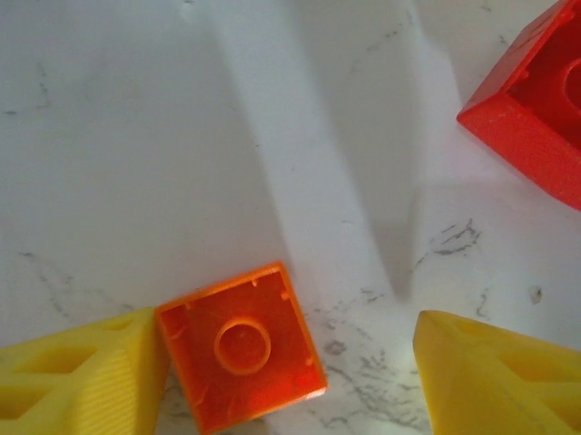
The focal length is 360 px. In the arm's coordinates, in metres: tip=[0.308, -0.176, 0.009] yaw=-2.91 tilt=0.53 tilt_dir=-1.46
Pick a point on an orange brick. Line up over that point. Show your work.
Orange brick: pixel (244, 349)
Where the gripper would land: (292, 326)
Error right in the image ≈ -0.013 m
Error up in the image ≈ -0.002 m
Image right, in the arm's axes = (cos(yaw), sin(yaw)) = (cos(-2.91), sin(-2.91)) = (-0.973, -0.230)
Image up, in the arm's axes = (-sin(yaw), cos(yaw)) = (0.230, -0.973)
Move = error right × image right + error up × image up = -0.013 × (-0.973, -0.230) + (-0.002) × (0.230, -0.973) = (0.012, 0.005) m
Goal = tip + move = (0.308, -0.176) + (0.012, 0.005) = (0.320, -0.171) m
Length of the move = √(0.012² + 0.005²) = 0.013 m
Lined up to begin with (within 0.02 m)? 0.013 < 0.02, so yes
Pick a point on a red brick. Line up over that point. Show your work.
Red brick: pixel (535, 109)
Where the gripper would land: (292, 326)
Error right in the image ≈ 0.050 m
Error up in the image ≈ 0.053 m
Image right, in the arm's axes = (cos(yaw), sin(yaw)) = (cos(-2.91), sin(-2.91)) = (-0.973, -0.230)
Image up, in the arm's axes = (-sin(yaw), cos(yaw)) = (0.230, -0.973)
Move = error right × image right + error up × image up = 0.050 × (-0.973, -0.230) + 0.053 × (0.230, -0.973) = (-0.036, -0.063) m
Goal = tip + move = (0.308, -0.176) + (-0.036, -0.063) = (0.272, -0.239) m
Length of the move = √((-0.036)² + (-0.063)²) = 0.073 m
Lined up to begin with (within 0.02 m)? 0.073 ≥ 0.02, so no
